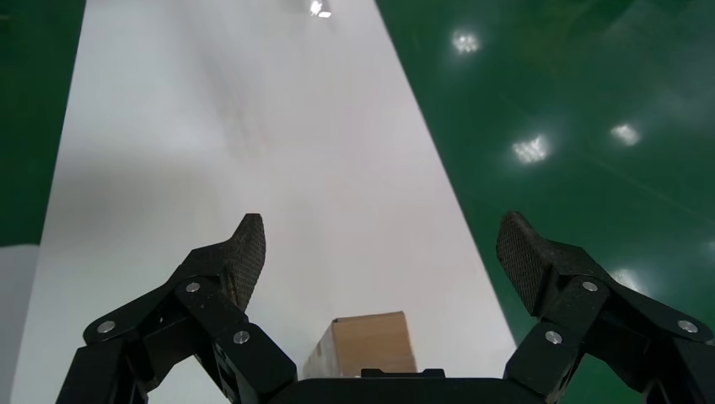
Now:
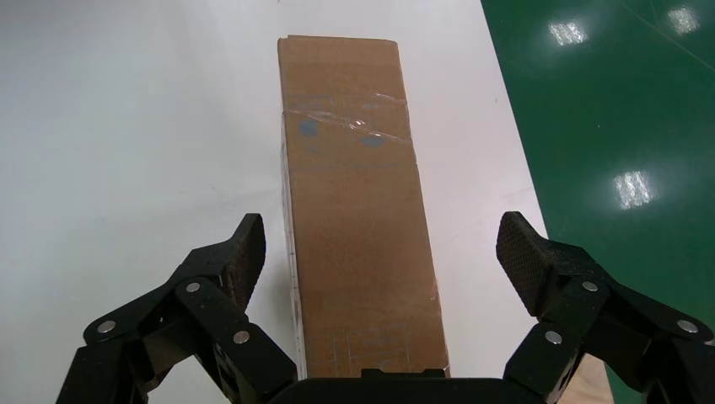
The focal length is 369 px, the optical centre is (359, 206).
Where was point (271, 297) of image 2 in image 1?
out of view
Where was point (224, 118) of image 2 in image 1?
[270, 319]
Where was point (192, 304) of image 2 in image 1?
on the gripper
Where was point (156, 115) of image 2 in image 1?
hidden
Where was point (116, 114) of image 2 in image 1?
hidden
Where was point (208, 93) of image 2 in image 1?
[258, 298]
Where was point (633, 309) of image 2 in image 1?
on the gripper
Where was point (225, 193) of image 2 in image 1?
hidden
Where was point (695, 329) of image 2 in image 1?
on the gripper
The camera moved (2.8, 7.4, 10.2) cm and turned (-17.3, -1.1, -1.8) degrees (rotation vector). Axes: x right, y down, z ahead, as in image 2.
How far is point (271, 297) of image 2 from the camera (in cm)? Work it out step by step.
In image 1: out of view, so can't triangulate
Depth by eye ≈ 31.0 cm
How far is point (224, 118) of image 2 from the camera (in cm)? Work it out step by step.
In image 1: (270, 319)
Lens distortion: small
Without the rotation = (270, 319) rotated by (17.3, 1.1, 1.8) degrees = (280, 201)
Disparity in y = 201 - 118 = 83 px
Pixels from centre = 201 - 206 = -5 px
Depth = (focal length × move down - pixels from centre × move ahead) / disparity = (369 × 7.4 - (-5) × 10.2) / 83 = (2730.6 - (-51)) / 83 = 2781.6 / 83 = 33.5 cm
